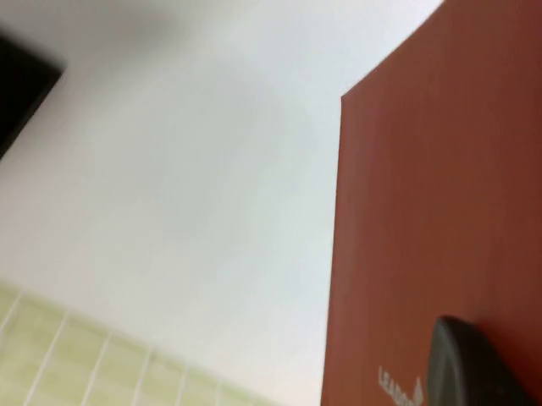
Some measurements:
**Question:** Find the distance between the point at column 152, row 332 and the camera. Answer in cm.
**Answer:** 57.3 cm

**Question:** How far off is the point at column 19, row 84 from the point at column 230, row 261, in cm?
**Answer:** 24.8 cm

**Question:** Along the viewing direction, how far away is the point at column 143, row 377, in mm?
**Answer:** 538 mm

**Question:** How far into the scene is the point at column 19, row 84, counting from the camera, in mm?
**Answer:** 386 mm

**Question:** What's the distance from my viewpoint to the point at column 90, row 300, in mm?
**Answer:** 534 mm

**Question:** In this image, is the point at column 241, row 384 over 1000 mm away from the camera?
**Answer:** no

